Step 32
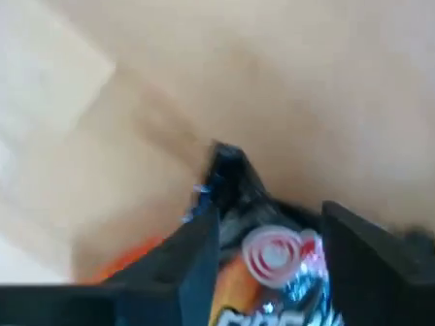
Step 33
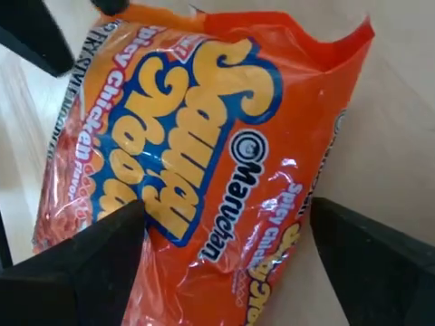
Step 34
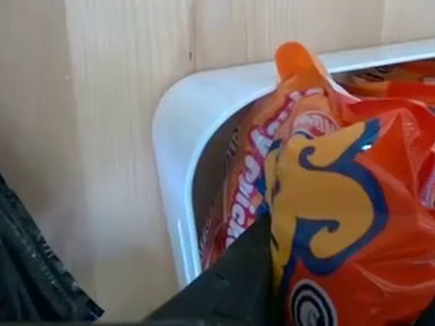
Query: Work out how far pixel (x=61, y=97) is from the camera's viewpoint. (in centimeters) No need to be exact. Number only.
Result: 16
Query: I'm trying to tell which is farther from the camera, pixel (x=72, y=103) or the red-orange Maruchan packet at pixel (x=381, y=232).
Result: pixel (x=72, y=103)
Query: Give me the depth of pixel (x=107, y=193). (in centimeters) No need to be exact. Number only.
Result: 18
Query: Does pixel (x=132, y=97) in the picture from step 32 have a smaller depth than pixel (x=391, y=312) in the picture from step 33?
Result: nope
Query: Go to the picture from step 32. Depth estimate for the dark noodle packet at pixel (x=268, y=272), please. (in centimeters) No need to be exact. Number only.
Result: 14
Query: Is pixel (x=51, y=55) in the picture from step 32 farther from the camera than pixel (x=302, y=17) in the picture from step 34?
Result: nope
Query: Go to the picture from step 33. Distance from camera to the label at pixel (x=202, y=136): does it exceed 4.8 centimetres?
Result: yep
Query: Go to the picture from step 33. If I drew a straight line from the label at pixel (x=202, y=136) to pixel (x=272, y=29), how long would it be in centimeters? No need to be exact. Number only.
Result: 4
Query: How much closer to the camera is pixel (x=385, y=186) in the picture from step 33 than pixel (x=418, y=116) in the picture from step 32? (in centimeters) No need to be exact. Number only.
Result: 4
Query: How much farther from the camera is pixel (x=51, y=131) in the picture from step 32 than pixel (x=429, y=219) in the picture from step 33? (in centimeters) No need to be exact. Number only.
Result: 7
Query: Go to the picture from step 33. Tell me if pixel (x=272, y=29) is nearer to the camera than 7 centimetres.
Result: nope
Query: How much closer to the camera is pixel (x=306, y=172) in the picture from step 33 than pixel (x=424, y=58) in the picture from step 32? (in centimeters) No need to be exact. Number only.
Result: 5
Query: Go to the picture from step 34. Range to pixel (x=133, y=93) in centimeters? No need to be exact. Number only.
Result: 17
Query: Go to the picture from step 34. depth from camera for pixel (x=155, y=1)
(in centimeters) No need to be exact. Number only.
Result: 16
